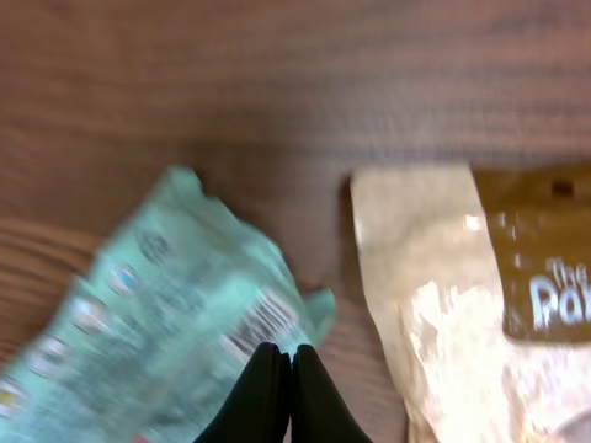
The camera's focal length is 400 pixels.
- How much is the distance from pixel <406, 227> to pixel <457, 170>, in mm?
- 30 mm
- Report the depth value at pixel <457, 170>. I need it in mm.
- 147 mm
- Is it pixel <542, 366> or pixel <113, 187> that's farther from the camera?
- pixel <113, 187>
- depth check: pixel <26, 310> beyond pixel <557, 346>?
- yes
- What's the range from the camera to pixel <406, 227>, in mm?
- 140 mm
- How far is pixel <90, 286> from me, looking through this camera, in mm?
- 151 mm
